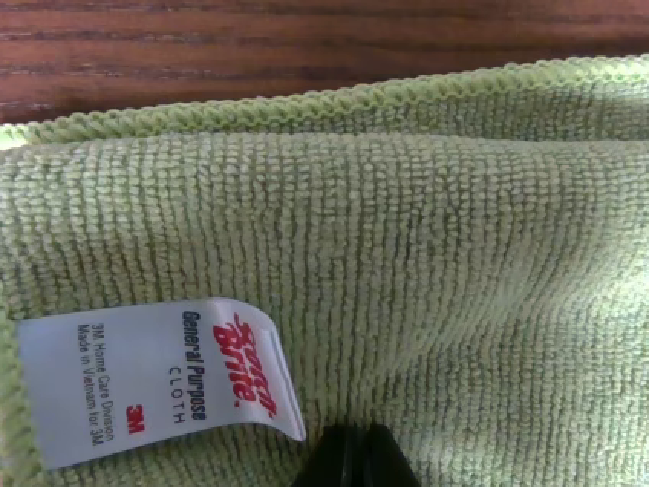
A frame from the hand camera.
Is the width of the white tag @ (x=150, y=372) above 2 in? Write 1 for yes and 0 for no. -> 0
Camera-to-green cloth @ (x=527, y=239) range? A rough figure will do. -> 3 in
